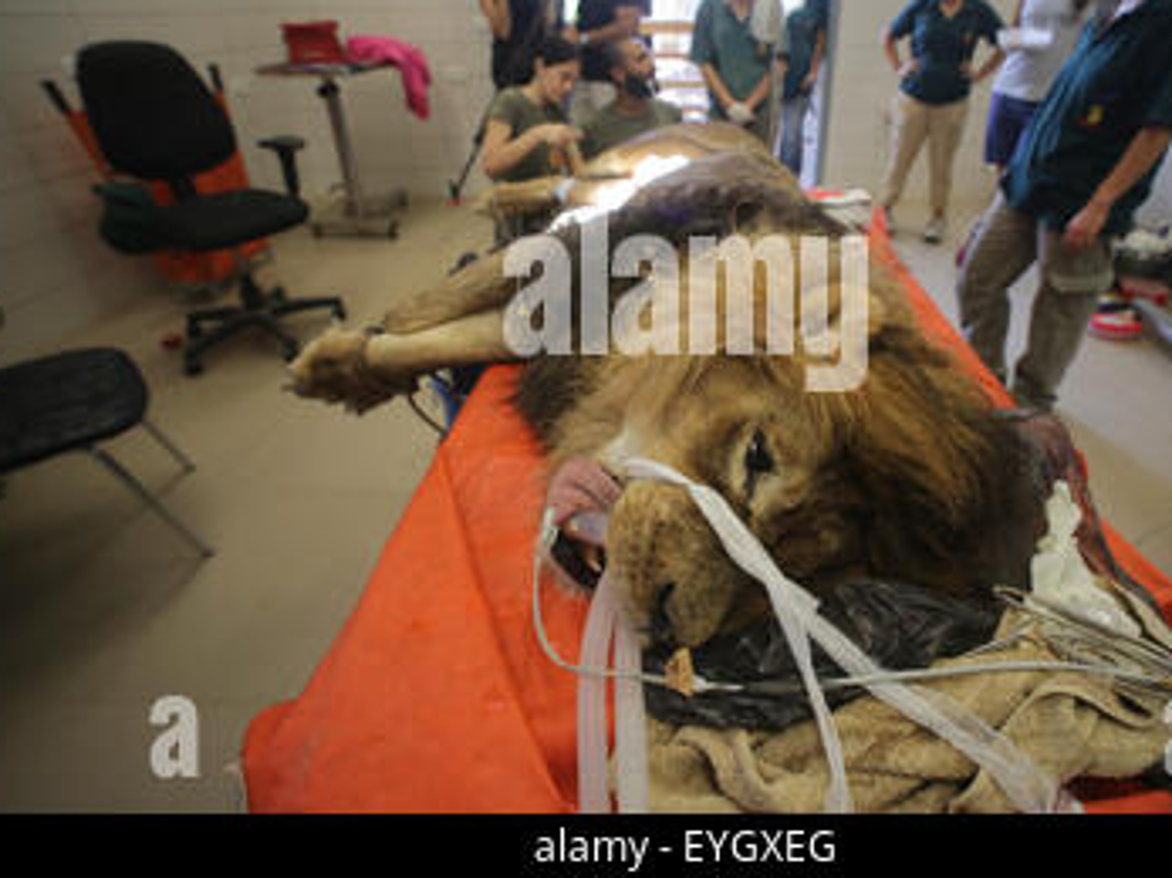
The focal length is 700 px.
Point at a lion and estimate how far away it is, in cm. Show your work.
Pixel: (737, 413)
Endpoints: (332, 332), (1041, 521)
Span in pixels = √((1041 − 332)² + (521 − 332)²) = 734 px
Actual span ≈ 76.9 cm
Distance from the camera = focal length × actual span ÷ span in pixels = 700 × 76.9 ÷ 734 = 73.3 cm
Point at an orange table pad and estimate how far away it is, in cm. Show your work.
Pixel: (481, 653)
Endpoints: (251, 727), (1109, 531)
Span in pixels = √((1109 − 251)² + (727 − 531)²) = 880 px
Actual span ≈ 84.5 cm
Distance from the camera = focal length × actual span ÷ span in pixels = 700 × 84.5 ÷ 880 = 67.2 cm
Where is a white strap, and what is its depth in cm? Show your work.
Pixel: (859, 663)
Endpoints: (626, 464), (1052, 812)
Span in pixels = √((1052 − 626)² + (812 − 464)²) = 550 px
Actual span ≈ 46.2 cm
Distance from the camera = focal length × actual span ÷ span in pixels = 700 × 46.2 ÷ 550 = 58.8 cm
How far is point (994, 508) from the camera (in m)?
0.74
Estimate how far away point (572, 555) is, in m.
0.75
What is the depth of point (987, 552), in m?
0.73
